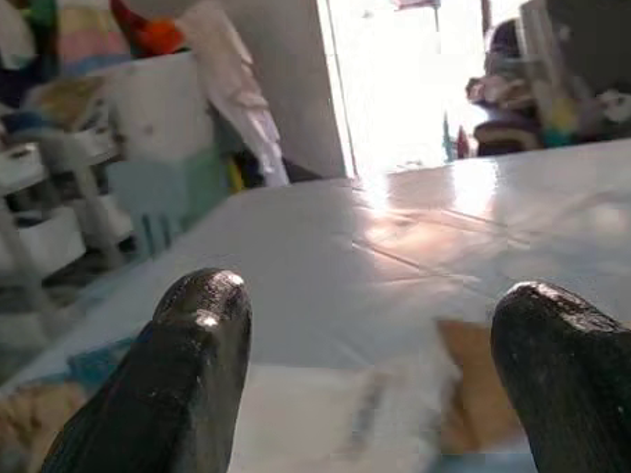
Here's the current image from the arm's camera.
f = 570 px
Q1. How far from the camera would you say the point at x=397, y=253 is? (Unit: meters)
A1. Somewhere near 0.503 meters.

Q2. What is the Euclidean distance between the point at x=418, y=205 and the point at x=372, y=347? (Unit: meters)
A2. Straight line: 0.298 meters.

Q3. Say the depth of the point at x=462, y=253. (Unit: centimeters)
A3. Roughly 47.6 centimeters.

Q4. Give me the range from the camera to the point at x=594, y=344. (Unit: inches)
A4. Roughly 2.8 inches from the viewpoint.

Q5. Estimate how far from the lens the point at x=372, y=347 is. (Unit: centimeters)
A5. I'd estimate 35.2 centimeters.

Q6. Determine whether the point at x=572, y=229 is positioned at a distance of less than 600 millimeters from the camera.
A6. yes

